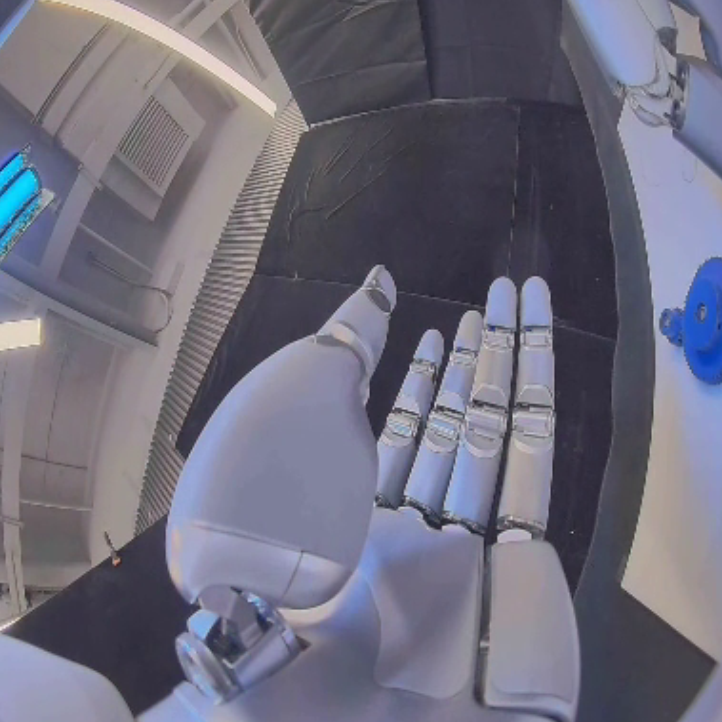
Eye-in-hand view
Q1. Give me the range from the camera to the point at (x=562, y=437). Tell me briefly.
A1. About 0.509 m from the camera.

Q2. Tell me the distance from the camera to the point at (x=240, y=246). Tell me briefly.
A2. 1.222 m or so.

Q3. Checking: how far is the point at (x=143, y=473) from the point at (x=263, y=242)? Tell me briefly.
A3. The distance is about 1.218 m.

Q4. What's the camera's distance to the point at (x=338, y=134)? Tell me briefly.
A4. Somewhere near 1.122 m.

